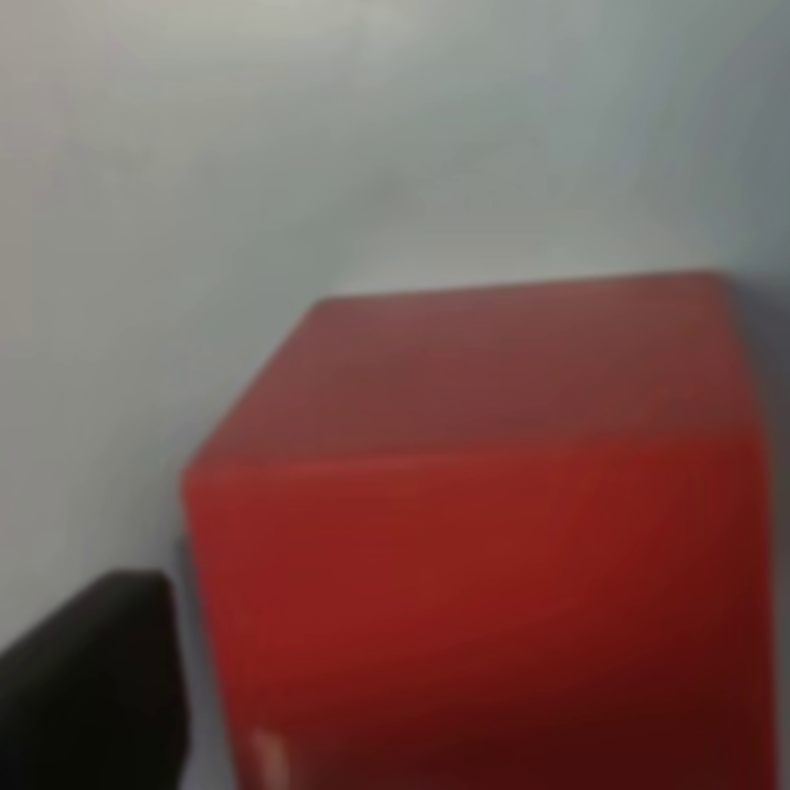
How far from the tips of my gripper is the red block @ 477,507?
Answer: 4 centimetres.
